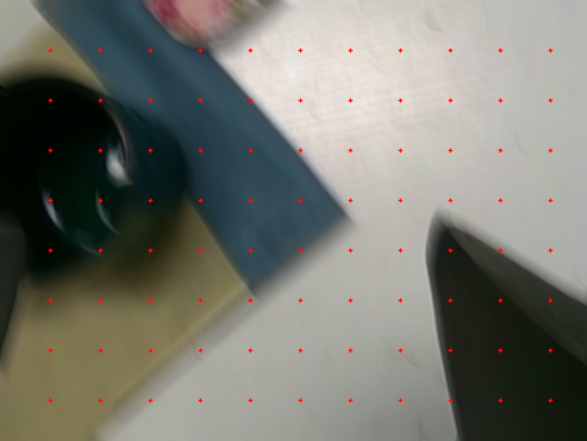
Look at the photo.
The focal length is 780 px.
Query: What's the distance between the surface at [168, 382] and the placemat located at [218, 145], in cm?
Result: Approximately 12.3 cm.
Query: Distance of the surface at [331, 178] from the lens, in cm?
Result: Approximately 38.5 cm.
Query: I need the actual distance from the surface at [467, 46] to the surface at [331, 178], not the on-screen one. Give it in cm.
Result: Approximately 9.3 cm.
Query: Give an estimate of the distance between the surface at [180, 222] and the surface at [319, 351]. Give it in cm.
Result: Approximately 9.4 cm.
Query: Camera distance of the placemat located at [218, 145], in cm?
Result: Approximately 38.6 cm.
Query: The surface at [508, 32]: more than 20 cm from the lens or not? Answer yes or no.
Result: Yes.
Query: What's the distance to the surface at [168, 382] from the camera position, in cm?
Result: Approximately 39.8 cm.
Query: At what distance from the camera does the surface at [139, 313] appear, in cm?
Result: Approximately 39.5 cm.
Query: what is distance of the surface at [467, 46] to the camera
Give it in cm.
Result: Approximately 37.5 cm.
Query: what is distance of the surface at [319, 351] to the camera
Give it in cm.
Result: Approximately 38.7 cm.
